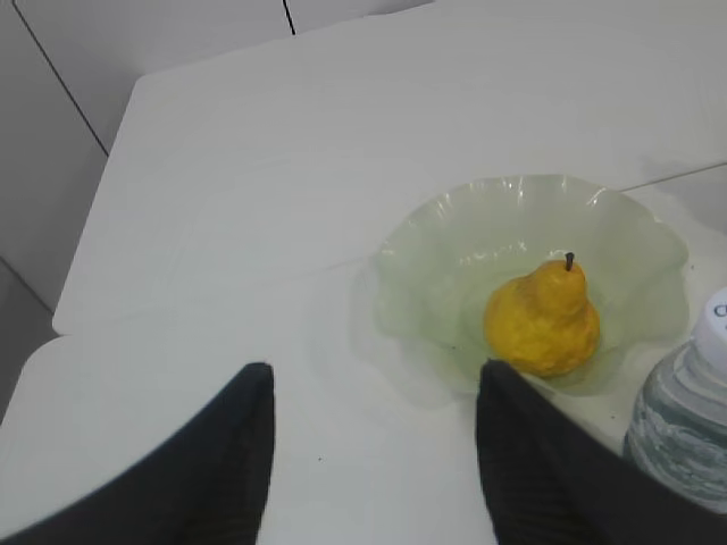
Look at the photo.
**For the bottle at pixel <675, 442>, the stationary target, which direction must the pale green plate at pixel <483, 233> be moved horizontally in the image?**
right

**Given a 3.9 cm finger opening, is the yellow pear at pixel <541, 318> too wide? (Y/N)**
Y

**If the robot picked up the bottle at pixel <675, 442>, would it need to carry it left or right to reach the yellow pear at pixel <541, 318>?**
left

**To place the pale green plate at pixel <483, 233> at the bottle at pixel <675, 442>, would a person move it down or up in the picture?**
down

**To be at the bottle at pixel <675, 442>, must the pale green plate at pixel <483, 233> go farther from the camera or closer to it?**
closer

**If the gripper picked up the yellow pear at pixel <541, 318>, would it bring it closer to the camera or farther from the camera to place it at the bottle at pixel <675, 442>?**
closer

